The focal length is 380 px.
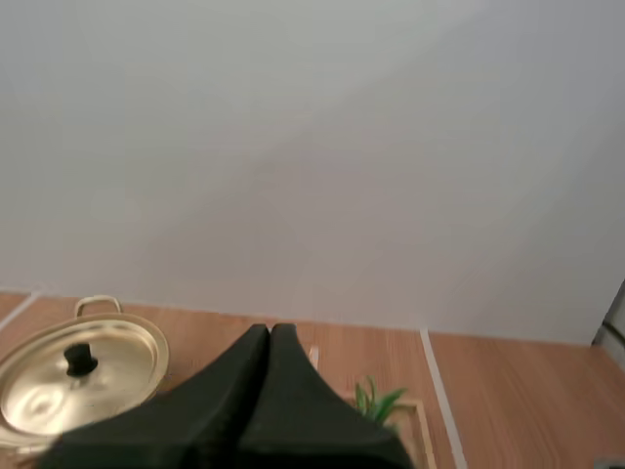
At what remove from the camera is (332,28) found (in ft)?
1.263

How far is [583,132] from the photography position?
42.6 cm

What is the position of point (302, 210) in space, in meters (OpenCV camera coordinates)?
(-0.018, -0.036, 0.506)

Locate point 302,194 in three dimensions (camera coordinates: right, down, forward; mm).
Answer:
(-17, -55, 493)

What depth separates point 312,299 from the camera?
23.09 inches

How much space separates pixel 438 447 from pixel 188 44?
49.1cm

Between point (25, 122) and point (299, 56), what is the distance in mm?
349

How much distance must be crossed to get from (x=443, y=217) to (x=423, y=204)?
34 millimetres

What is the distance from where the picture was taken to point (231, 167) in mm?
479

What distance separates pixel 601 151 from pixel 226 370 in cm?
51.5

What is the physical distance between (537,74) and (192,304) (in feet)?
1.736

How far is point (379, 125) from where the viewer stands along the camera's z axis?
43.7 centimetres

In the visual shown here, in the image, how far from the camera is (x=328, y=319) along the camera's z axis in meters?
0.539

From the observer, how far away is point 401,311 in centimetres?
58.5

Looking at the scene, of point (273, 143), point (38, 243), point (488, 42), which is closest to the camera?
point (488, 42)

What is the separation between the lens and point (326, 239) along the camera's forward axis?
0.530 m

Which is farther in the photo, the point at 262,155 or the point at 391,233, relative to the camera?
the point at 391,233

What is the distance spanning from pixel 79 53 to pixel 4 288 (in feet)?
1.185

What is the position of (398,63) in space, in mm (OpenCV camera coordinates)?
(88, -184, 399)

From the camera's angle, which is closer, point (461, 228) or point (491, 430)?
point (491, 430)

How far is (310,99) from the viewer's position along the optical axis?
426 millimetres

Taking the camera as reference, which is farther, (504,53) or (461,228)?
(461,228)

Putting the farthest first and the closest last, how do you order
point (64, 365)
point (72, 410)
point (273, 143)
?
1. point (273, 143)
2. point (64, 365)
3. point (72, 410)
